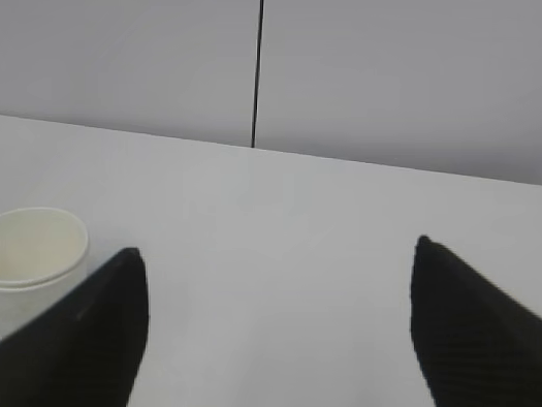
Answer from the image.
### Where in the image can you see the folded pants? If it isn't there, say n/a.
n/a

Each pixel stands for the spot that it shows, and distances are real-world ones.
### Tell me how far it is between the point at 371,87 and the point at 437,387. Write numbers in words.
Fifty-one centimetres.

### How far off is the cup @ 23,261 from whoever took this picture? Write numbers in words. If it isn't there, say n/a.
Thirty-six centimetres.

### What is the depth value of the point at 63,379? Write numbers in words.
Eight centimetres.

